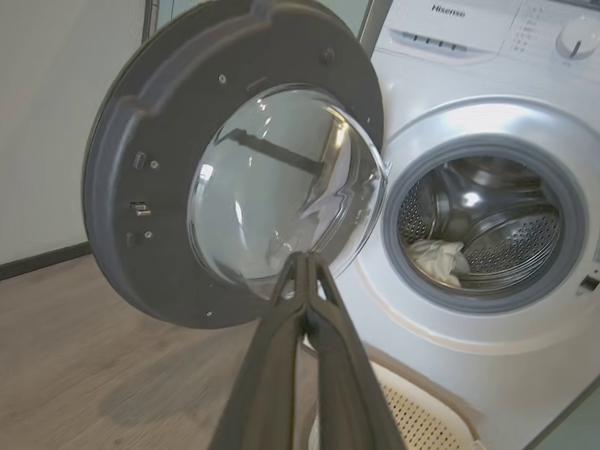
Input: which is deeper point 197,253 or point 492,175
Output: Point 492,175.
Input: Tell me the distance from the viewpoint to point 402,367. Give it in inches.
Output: About 26.8 in.
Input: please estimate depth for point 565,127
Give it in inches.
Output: About 17.3 in.
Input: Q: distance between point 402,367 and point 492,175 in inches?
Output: About 17.6 in.
